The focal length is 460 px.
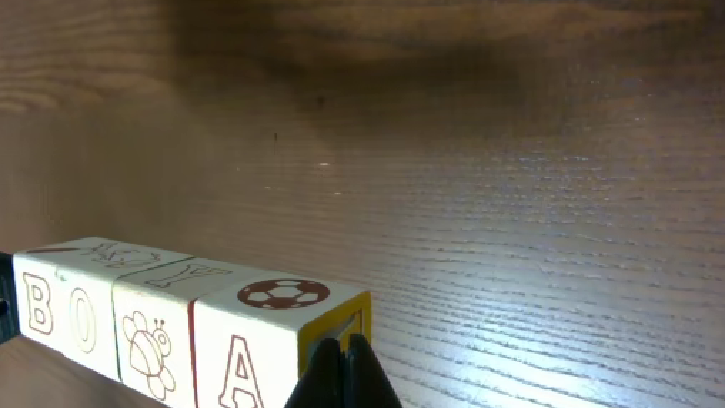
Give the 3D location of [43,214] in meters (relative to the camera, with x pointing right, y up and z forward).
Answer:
(-0.308, -0.010, 0.425)

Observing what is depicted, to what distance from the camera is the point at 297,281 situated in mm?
122

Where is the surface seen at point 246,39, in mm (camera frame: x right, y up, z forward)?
(-70, 98, 272)

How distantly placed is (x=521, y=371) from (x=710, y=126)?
0.12m

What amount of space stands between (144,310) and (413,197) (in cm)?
14.2

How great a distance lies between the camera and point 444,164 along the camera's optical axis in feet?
0.71

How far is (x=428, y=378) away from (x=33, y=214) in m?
0.42

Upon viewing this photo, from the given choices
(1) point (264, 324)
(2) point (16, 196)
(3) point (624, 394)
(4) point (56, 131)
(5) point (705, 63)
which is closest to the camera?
(1) point (264, 324)

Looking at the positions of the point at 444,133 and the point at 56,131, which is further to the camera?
the point at 56,131

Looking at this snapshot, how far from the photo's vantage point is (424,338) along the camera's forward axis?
9.13 inches

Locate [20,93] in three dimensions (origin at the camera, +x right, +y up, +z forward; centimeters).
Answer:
(-33.3, 10.8, 42.7)

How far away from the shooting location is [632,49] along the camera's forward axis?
0.18m

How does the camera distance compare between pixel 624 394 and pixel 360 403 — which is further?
pixel 624 394

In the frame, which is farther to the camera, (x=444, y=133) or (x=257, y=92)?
(x=257, y=92)

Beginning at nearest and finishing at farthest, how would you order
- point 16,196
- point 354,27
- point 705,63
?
point 705,63
point 354,27
point 16,196

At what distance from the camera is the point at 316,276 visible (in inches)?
10.33

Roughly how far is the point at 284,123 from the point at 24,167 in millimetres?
340

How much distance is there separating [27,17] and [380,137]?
386 millimetres

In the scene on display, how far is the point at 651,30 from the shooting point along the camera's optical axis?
0.568 feet

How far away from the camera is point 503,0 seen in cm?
19.7

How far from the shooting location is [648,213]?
0.18 meters

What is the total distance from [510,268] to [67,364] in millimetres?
439

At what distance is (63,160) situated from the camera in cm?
39.6
